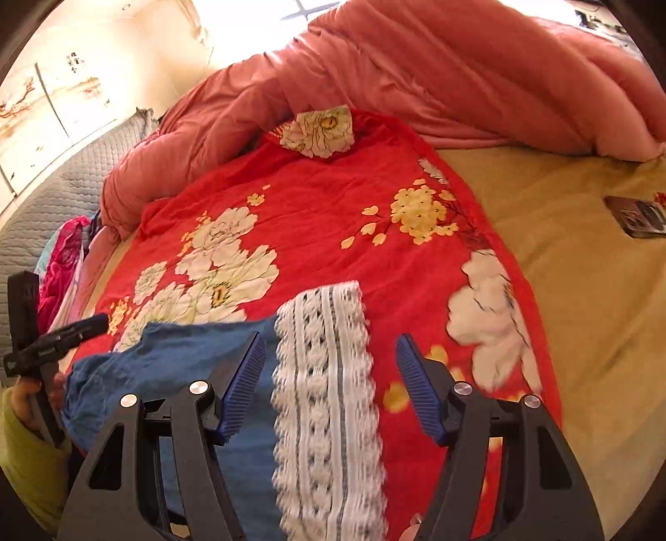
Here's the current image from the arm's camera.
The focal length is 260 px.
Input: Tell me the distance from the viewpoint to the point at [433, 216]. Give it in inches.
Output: It's about 9.5 inches away.
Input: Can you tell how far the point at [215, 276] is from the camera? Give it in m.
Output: Roughly 0.327 meters.
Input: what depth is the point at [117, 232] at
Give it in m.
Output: Somewhere near 0.797 meters.
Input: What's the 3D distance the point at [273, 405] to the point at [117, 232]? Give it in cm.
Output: Just about 111.4 centimeters.
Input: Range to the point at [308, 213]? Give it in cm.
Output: It's about 33.9 centimeters away.
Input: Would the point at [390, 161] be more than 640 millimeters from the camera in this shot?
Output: nope
